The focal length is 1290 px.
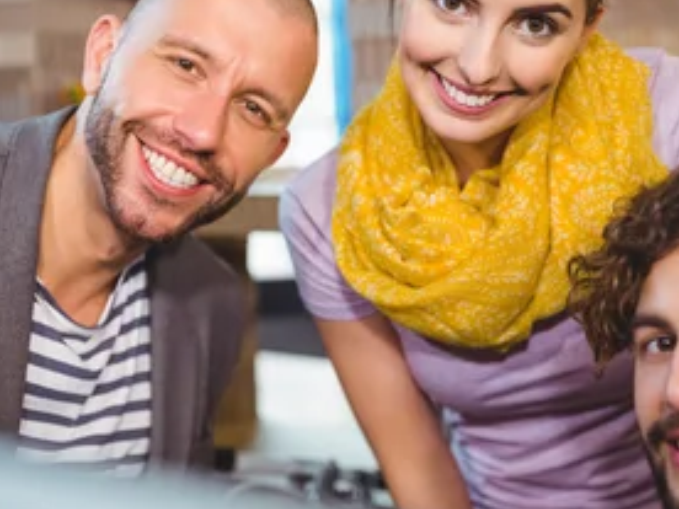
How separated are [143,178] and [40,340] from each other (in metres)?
0.21

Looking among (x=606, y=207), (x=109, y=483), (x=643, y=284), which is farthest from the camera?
(x=606, y=207)

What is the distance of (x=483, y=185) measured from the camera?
4.52 feet

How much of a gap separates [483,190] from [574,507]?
38cm

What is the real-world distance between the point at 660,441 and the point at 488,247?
374 mm

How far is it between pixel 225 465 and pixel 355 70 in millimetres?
636

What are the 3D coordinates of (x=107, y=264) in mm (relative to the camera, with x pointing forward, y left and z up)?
(1422, 249, -10)

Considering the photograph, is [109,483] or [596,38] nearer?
[109,483]

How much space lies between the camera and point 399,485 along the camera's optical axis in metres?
1.48

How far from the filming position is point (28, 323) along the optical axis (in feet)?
4.37

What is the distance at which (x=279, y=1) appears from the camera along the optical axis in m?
1.35

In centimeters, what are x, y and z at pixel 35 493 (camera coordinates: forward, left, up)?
(34, 8, -6)

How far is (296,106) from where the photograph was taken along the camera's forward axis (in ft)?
4.55

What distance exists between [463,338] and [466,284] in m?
0.08

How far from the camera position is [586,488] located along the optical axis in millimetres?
1449

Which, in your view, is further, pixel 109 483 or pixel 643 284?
pixel 643 284

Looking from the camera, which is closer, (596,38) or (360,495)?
(596,38)

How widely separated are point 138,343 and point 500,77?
1.73 ft

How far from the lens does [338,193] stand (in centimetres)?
145

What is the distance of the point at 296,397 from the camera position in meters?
2.70

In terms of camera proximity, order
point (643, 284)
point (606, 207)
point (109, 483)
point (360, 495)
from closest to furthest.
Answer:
point (109, 483) → point (643, 284) → point (606, 207) → point (360, 495)

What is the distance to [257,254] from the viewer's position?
3.54m

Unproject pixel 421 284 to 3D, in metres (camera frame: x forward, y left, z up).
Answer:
(1.36, -0.09, -0.03)
